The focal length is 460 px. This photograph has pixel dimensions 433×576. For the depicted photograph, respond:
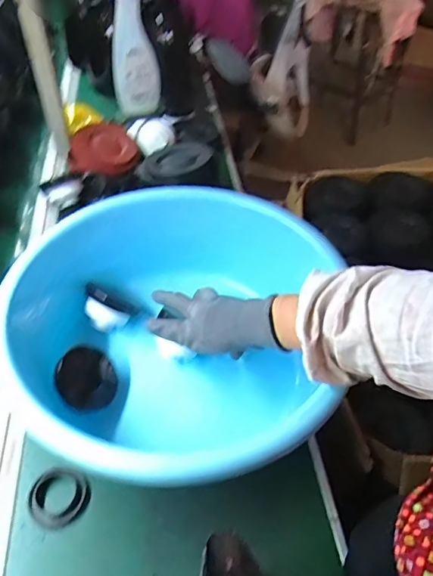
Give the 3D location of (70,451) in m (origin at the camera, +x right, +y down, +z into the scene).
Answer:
(-0.122, 0.137, 0.385)

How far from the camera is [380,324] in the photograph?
354 millimetres

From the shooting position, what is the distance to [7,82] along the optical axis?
93.1cm

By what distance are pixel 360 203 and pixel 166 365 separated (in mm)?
627

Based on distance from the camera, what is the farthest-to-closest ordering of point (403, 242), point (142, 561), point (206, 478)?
point (403, 242), point (142, 561), point (206, 478)

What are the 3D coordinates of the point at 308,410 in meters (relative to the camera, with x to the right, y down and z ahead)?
(0.082, 0.110, 0.411)

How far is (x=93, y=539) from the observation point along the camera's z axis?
0.457m

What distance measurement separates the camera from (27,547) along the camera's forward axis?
45.1 centimetres

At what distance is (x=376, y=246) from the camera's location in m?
0.947

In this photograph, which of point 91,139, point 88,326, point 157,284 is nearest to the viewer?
point 88,326

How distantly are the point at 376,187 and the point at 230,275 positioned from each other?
50.2 cm

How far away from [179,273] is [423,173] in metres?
0.679

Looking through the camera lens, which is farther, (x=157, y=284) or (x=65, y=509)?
(x=157, y=284)

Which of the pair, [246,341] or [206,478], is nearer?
[206,478]

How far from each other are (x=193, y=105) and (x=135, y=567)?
0.975 m

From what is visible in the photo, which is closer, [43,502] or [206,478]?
[206,478]

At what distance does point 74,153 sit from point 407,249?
69.1cm

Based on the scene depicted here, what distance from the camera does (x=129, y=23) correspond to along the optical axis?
36.34 inches

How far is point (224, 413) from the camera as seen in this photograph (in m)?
0.582

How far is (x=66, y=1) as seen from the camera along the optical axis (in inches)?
45.54

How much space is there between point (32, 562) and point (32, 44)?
2.484 ft

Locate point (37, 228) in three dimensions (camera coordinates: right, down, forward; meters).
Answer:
(-0.306, -0.101, 0.787)

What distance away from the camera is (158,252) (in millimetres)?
655
